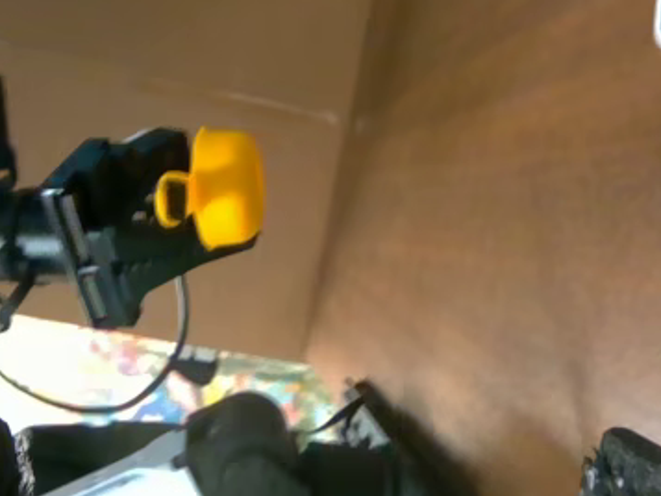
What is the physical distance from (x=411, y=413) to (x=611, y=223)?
0.851 ft

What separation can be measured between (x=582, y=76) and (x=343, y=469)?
0.949 feet

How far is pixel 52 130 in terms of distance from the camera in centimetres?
88.9

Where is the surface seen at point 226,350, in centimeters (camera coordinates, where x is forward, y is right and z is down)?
(95.7, -16.6, 16.3)

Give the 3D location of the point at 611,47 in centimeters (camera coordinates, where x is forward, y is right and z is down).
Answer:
(31.8, 14.8, -10.6)

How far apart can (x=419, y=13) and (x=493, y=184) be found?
1.095ft

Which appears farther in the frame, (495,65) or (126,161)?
(495,65)

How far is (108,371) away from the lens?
190.6 centimetres

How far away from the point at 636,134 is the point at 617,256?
59 millimetres

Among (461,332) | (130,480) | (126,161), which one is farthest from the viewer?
(461,332)

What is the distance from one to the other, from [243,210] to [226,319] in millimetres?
667

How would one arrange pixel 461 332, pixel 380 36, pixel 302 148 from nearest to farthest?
pixel 461 332 < pixel 380 36 < pixel 302 148

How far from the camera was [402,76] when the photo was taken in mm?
698

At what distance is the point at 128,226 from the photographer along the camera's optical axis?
0.319m

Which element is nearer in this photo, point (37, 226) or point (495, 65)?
point (37, 226)

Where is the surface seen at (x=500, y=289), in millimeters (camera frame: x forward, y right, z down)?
(390, 109, 27)

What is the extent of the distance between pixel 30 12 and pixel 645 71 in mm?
880

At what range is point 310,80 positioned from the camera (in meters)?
0.952

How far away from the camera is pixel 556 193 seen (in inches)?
13.65

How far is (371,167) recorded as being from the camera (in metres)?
0.766

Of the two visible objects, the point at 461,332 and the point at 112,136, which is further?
the point at 112,136

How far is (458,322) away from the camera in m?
0.440

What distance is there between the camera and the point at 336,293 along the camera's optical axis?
82.6 cm
